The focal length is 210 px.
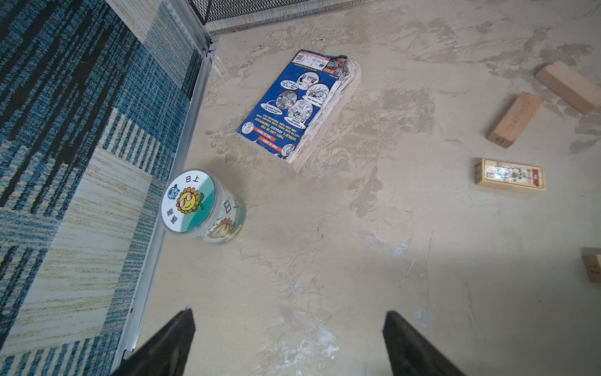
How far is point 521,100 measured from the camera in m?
0.278

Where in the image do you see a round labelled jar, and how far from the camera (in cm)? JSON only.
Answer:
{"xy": [203, 206], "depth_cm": 25.4}

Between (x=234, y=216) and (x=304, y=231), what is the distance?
0.101 meters

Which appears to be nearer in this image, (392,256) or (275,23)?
(392,256)

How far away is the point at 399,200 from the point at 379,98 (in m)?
0.166

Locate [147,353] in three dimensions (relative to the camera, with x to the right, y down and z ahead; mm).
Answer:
(-44, 50, 66)

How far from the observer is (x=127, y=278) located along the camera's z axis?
0.371 meters

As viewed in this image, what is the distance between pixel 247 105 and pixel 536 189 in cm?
43.1

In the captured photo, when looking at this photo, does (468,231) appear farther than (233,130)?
No

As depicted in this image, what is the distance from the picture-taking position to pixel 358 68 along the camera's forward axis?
0.339 m

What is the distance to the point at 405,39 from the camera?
38.0 cm

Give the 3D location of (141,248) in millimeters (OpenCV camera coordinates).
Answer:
(-276, 119, 398)

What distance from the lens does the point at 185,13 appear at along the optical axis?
499 mm

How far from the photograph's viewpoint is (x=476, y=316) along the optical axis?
0.225 meters

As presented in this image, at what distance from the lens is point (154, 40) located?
1.429 ft

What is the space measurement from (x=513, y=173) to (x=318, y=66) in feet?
0.997

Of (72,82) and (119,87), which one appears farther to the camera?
(119,87)

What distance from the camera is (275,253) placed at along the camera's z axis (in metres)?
0.300
